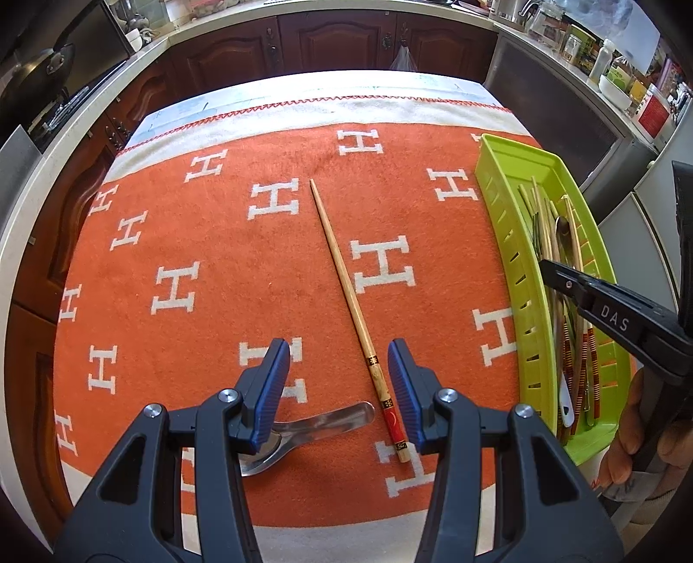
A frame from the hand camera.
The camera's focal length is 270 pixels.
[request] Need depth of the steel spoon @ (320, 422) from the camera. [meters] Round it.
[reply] 0.13 meters
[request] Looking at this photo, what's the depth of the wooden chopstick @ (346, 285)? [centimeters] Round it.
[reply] 19 centimeters
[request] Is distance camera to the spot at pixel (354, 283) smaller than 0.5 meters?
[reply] yes
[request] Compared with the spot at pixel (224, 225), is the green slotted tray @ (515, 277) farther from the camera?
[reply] no
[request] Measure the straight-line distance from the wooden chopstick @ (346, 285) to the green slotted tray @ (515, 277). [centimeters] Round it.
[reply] 14 centimeters
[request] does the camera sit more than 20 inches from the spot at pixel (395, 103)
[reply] no
